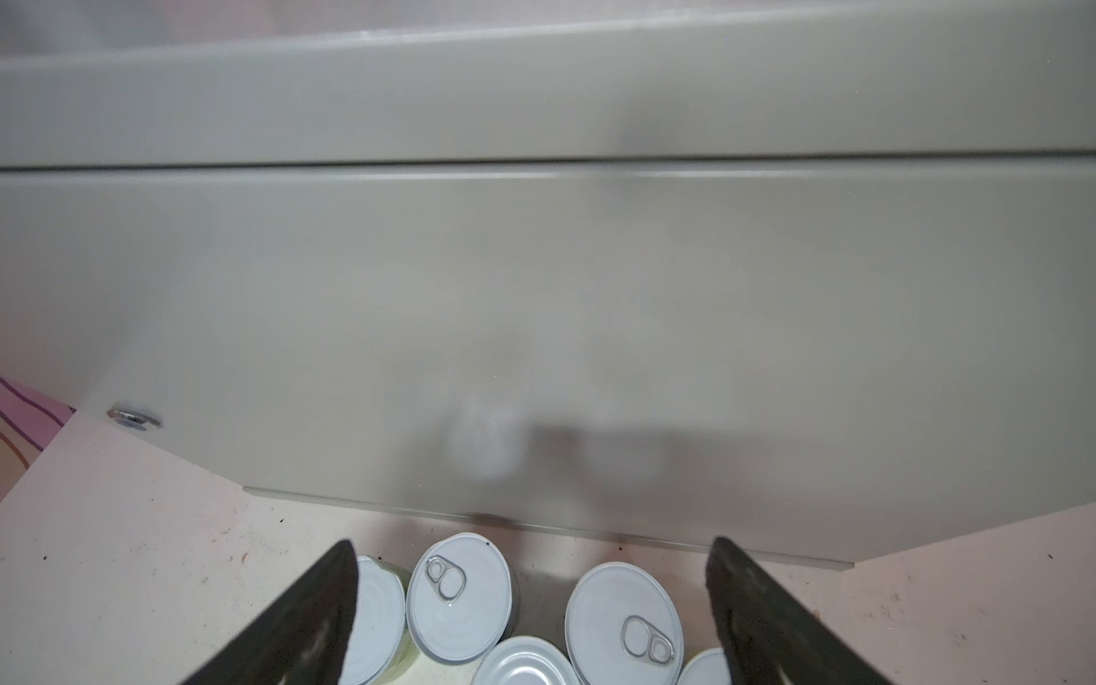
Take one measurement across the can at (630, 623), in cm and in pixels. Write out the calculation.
True size ≈ 7.5 cm
Edge pixels: (564, 623), (680, 623)
Size in pixels = 680 - 564 = 116 px
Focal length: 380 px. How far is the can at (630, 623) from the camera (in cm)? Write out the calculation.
Distance = focal length × true size / size in pixels = 380 × 7.5 / 116 = 24.6 cm
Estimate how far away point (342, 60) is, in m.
0.064
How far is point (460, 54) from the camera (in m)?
0.061
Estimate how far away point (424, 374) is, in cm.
14.6
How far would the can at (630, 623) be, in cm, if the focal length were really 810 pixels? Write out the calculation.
Distance = focal length × true size / size in pixels = 810 × 7.5 / 116 = 52.4 cm
